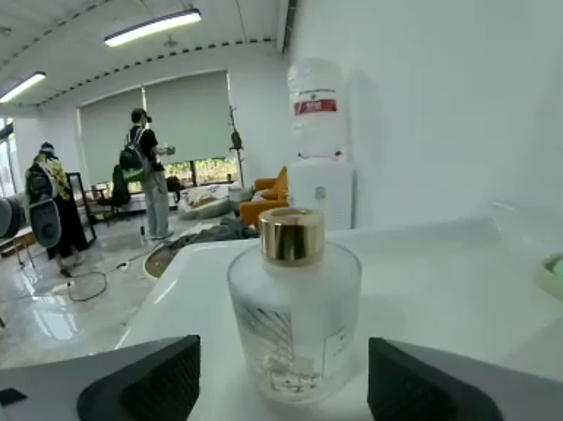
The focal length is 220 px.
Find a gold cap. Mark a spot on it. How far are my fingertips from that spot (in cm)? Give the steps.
Where the fingertips would meet: at (262, 336), depth ≈ 10.7 cm
Gold cap: at (293, 233), depth ≈ 9.6 cm
Forward = object depth - fingertip depth = 9.6 - 10.7 = -1.1 cm
Right of the fingertips ≈ 1.4 cm
Down from the fingertips ≈ -5.3 cm
Distance = √(forward² + right² + down²) = √((-1.1)² + 1.4² + (-5.3)²) = 5.6 cm
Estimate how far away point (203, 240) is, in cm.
96.3
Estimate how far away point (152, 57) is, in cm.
310.1
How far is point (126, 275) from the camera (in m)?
1.860
